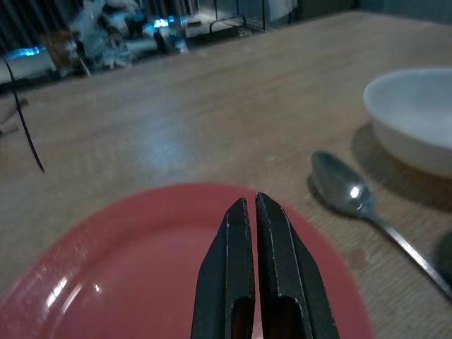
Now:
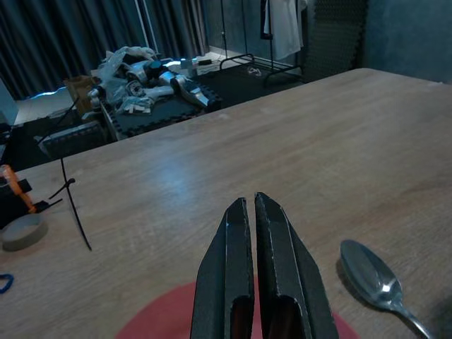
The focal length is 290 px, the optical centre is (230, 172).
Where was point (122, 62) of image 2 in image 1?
[101, 13]
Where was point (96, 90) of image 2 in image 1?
[74, 45]
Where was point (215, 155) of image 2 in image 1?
[190, 87]
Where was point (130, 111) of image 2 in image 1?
[110, 66]
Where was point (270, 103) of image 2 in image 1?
[253, 42]
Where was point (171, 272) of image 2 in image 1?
[128, 189]
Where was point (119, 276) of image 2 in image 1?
[71, 194]
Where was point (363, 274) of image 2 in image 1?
[335, 184]
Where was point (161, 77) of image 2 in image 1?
[144, 31]
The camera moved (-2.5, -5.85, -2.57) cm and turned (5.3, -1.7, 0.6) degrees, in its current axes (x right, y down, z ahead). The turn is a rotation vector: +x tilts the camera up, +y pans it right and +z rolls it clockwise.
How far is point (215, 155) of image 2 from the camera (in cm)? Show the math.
Match in image 1: (190, 87)
Lens distortion: small
Corrected for the turn = (190, 87) rotated by (-5.3, 1.7, -0.6) degrees = (199, 116)
Shift in y = 116 - 155 = -39 px
Pixels from centre = 116 - 172 = -56 px
Depth = (focal length · move down - pixels from centre · move ahead) / shift = (290 · (-5.85) - (-56) · (-2.57)) / (-39) = (-1696.5 - 143.92) / (-39) = -1840.42 / (-39) = 47.2 cm
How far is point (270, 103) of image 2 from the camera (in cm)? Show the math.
Match in image 1: (253, 42)
Lens distortion: small
Corrected for the turn = (253, 42) rotated by (-5.3, 1.7, -0.6) degrees = (260, 72)
Shift in y = 72 - 103 = -31 px
Pixels from centre = 72 - 172 = -100 px
Depth = (focal length · move down - pixels from centre · move ahead) / shift = (290 · (-5.85) - (-100) · (-2.57)) / (-31) = (-1696.5 - 257) / (-31) = -1953.5 / (-31) = 63.0 cm
